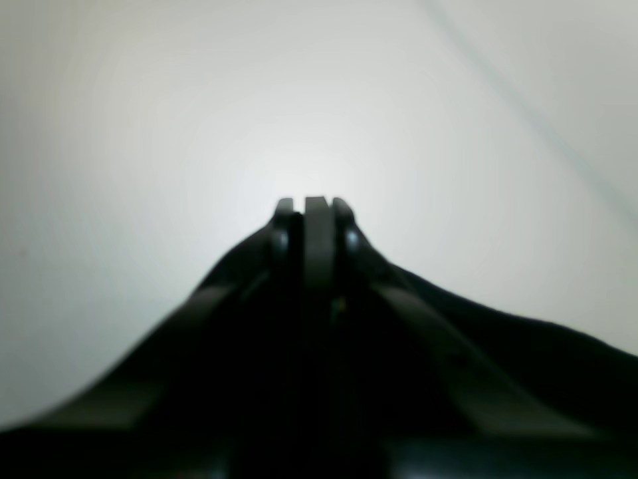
What distance is the point at (x=74, y=141) from the camera at?
Options: 0.114 m | 0.188 m
0.188 m

does the point at (x=518, y=186) sit further than 0.3 m away from the lens
Options: No | Yes
No

How far from the camera would you say the point at (x=599, y=288) is?
Options: 0.219 m | 0.110 m | 0.056 m | 0.028 m
0.219 m

Guess how far the point at (x=562, y=34) is from the lens.
Options: 0.291 m | 1.137 m | 0.575 m | 2.246 m
0.291 m

